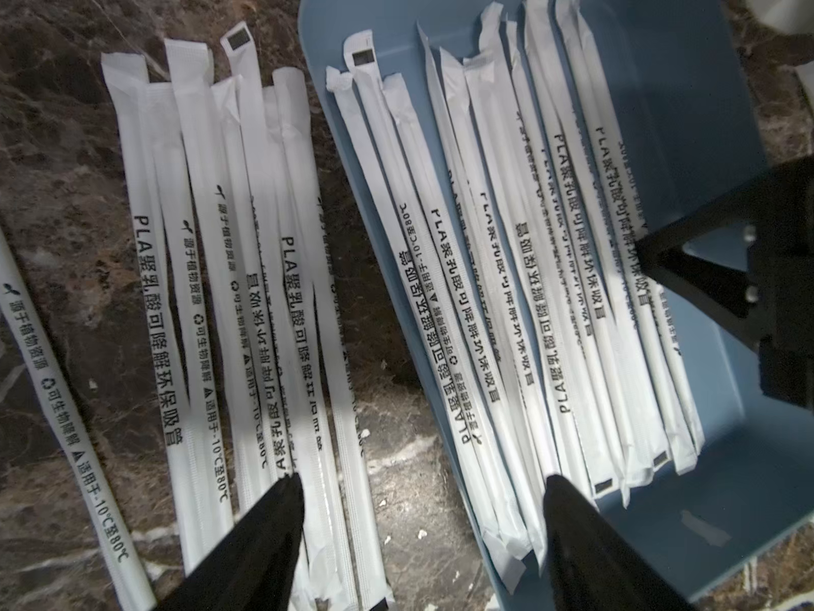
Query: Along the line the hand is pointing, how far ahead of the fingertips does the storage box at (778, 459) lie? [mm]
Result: about 60 mm
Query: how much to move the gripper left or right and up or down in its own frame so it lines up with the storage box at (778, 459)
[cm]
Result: 18.9 cm to the right, 6.3 cm down
